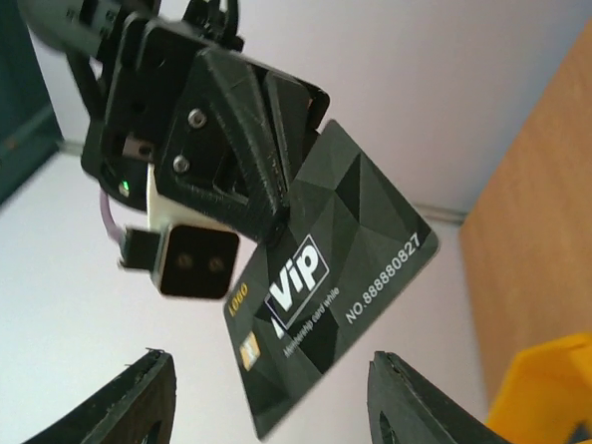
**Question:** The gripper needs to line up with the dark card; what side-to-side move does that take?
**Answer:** From here, 1.0cm to the right.

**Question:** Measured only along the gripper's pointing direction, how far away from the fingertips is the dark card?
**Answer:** Looks like 2.0cm.

